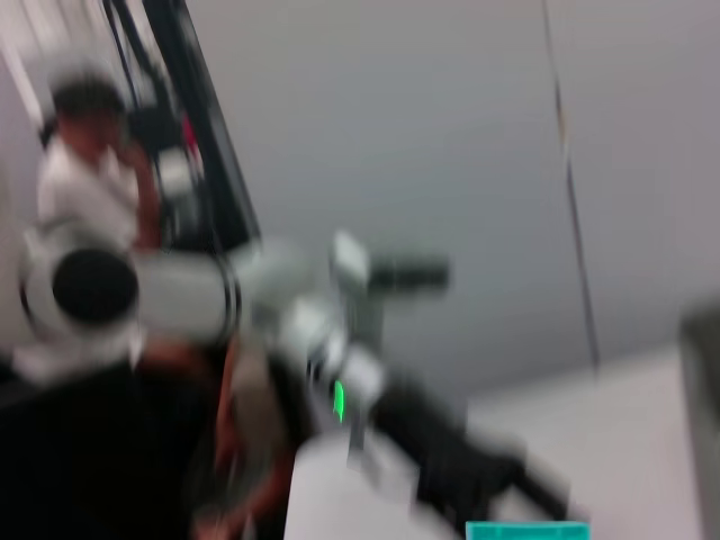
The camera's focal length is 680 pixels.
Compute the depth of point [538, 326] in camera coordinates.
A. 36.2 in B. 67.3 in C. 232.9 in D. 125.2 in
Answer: A.
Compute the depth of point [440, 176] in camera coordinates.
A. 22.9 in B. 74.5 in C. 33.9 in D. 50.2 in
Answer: C.
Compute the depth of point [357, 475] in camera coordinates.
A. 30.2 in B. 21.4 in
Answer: A.
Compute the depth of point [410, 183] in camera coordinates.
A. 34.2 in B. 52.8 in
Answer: A.
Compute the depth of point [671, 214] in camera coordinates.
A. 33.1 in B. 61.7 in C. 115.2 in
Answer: A.
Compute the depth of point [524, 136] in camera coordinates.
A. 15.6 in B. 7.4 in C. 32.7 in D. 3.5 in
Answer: C.
